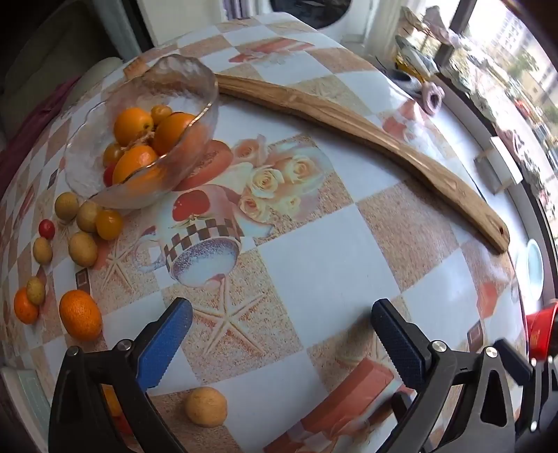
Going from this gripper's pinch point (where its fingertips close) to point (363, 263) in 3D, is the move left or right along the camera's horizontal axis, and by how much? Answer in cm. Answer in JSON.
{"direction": "right", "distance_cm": 4.9}

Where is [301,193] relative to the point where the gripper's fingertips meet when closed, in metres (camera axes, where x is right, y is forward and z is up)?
(0.013, 0.001, 0.062)

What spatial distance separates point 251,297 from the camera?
0.375ft

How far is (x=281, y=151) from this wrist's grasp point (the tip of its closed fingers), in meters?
0.10

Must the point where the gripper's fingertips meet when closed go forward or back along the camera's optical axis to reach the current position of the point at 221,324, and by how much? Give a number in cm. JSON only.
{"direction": "back", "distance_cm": 2.1}

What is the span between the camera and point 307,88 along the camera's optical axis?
0.16 m

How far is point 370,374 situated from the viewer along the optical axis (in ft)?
0.33

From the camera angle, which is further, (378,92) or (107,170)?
(378,92)

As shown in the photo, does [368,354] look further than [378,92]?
No

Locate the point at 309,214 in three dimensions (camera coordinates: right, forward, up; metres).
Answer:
(0.017, 0.128, 0.014)

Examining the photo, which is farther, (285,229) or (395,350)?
(285,229)

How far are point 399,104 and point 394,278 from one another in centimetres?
16.5

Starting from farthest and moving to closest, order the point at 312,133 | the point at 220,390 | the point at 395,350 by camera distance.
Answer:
the point at 312,133
the point at 220,390
the point at 395,350

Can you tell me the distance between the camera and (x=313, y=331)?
0.359ft

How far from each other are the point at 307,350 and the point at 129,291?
11.7 centimetres

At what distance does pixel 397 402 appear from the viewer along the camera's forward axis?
88 millimetres

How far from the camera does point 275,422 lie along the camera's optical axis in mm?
92

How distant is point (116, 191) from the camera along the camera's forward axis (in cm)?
8.3

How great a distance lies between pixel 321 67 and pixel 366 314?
0.23 m

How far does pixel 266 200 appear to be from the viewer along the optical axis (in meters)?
0.13

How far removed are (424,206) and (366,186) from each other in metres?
0.05

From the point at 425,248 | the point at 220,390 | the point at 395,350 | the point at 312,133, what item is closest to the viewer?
the point at 395,350

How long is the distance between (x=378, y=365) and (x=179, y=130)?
18.3 cm

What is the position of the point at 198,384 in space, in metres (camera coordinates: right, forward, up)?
(-0.049, 0.099, -0.087)

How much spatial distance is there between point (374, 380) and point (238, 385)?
0.08m

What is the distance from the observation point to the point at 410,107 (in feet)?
0.51

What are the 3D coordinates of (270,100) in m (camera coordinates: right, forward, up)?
(-0.009, 0.142, 0.107)
